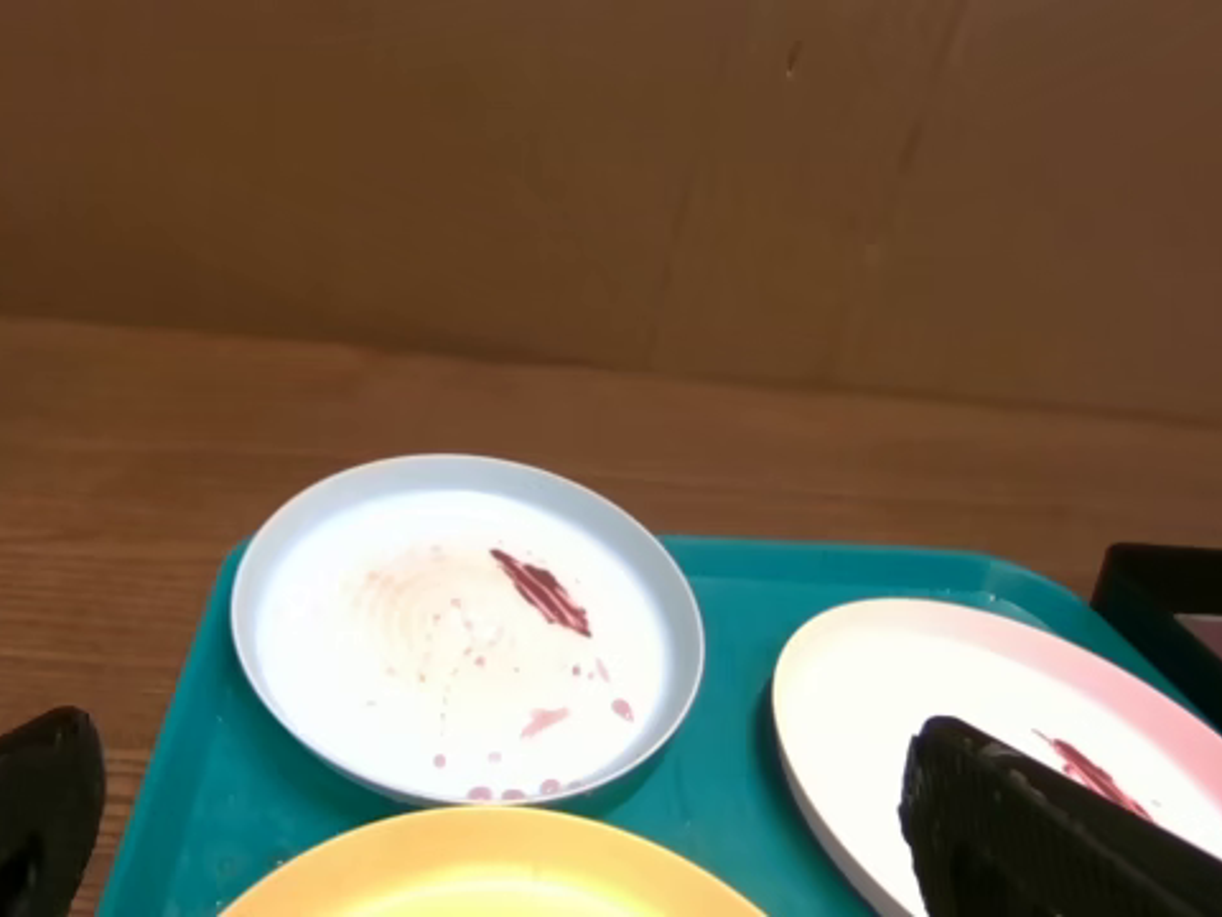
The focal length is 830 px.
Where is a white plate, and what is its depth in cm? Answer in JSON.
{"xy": [464, 612], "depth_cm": 34.1}
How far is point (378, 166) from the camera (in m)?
0.541
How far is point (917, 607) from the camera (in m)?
0.369
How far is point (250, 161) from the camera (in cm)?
53.9
